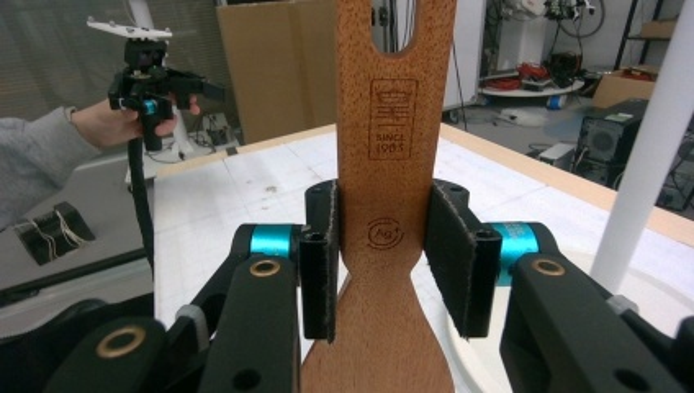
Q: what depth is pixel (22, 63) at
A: 216.1 centimeters.
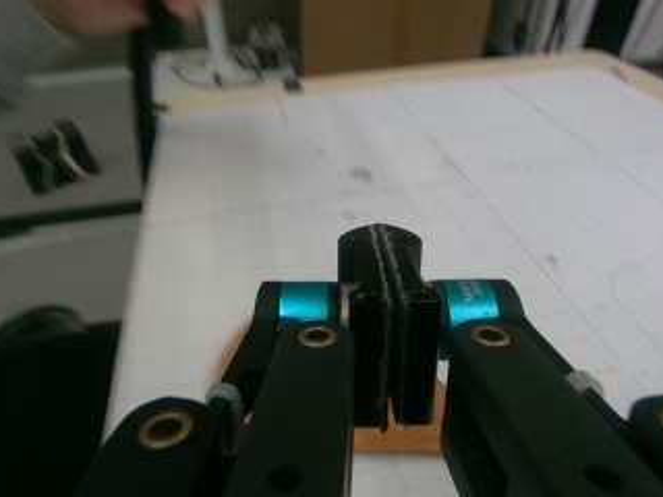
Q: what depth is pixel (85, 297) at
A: 119.2 centimeters.
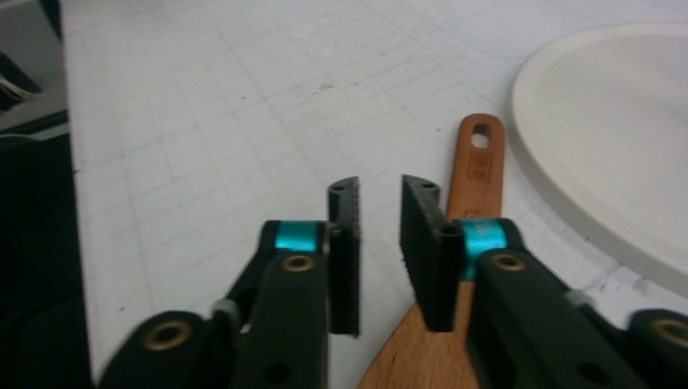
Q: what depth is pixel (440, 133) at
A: 20.4 centimeters.
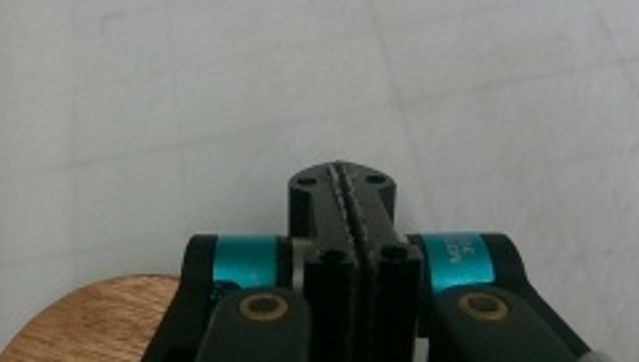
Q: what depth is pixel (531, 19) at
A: 13.3 centimeters.
